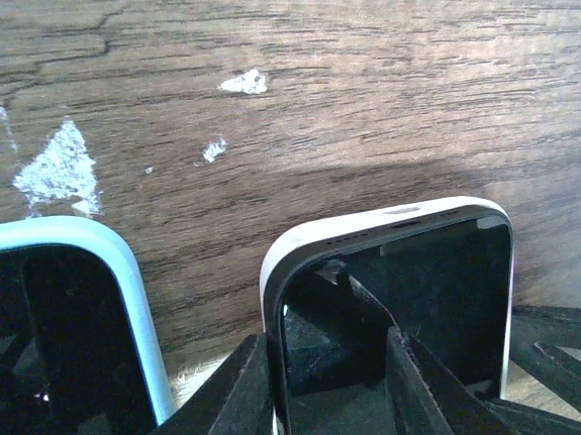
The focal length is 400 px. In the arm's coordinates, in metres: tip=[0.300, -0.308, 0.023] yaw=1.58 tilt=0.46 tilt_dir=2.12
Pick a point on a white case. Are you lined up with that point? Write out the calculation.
White case: at (303, 239)
Spot straight below the gripper: (329, 356)
Gap right in the picture ≈ -0.004 m
Gap up in the picture ≈ 0.028 m
Picture right, in the arm's axes = (cos(yaw), sin(yaw)) = (cos(1.58), sin(1.58)) = (-0.009, 1.000)
Picture up, in the arm's axes = (-sin(yaw), cos(yaw)) = (-1.000, -0.009)
Move = gap right × picture right + gap up × picture up = -0.004 × (-0.009, 1.000) + 0.028 × (-1.000, -0.009) = (-0.028, -0.004) m
Goal = tip + move = (0.300, -0.308) + (-0.028, -0.004) = (0.272, -0.312) m
Distance to move = √((-0.028)² + (-0.004)²) = 0.028 m
Lined up (within 0.02 m)? 0.028 ≥ 0.02, so no
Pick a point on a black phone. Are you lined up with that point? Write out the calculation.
Black phone: at (424, 279)
Spot straight below the gripper: (329, 356)
Gap right in the picture ≈ 0.025 m
Gap up in the picture ≈ 0.017 m
Picture right, in the arm's axes = (cos(yaw), sin(yaw)) = (cos(1.58), sin(1.58)) = (-0.009, 1.000)
Picture up, in the arm's axes = (-sin(yaw), cos(yaw)) = (-1.000, -0.009)
Move = gap right × picture right + gap up × picture up = 0.025 × (-0.009, 1.000) + 0.017 × (-1.000, -0.009) = (-0.017, 0.025) m
Goal = tip + move = (0.300, -0.308) + (-0.017, 0.025) = (0.283, -0.283) m
Distance to move = √((-0.017)² + 0.025²) = 0.030 m
Lined up (within 0.02 m)? 0.030 ≥ 0.02, so no
